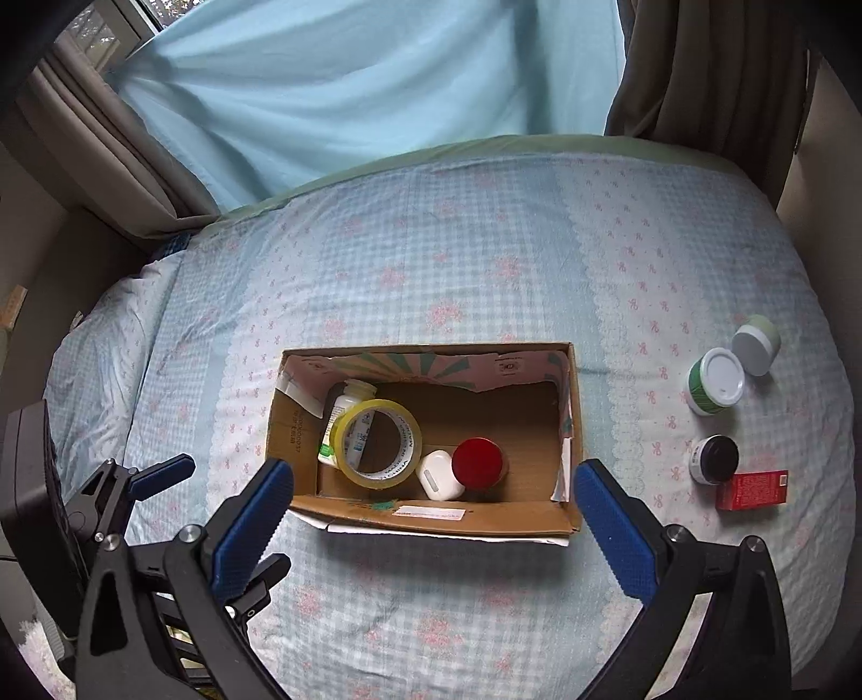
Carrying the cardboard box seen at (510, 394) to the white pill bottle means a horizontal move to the left in the frame.
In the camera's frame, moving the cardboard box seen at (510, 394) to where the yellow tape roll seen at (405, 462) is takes 118 mm left, 72 mm down and 18 mm back.
